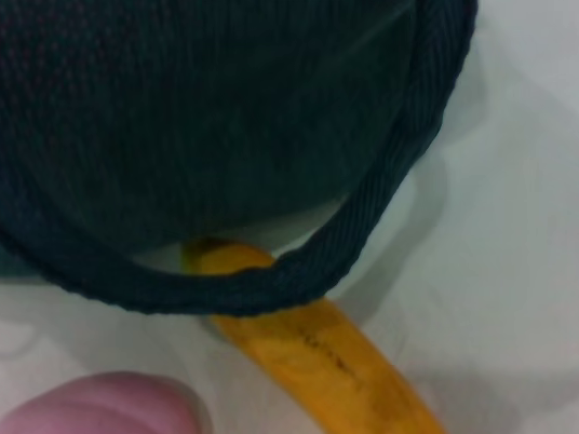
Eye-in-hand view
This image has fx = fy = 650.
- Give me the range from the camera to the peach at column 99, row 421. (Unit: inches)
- Its depth is about 8.2 in.
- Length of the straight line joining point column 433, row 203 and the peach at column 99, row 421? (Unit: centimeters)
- Best guess: 15.8 cm.
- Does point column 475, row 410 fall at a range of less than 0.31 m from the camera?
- yep
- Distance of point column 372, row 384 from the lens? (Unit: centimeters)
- About 22.3 cm from the camera.
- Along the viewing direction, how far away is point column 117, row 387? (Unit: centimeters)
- I'd say 22.3 cm.
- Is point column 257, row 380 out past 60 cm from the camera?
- nope
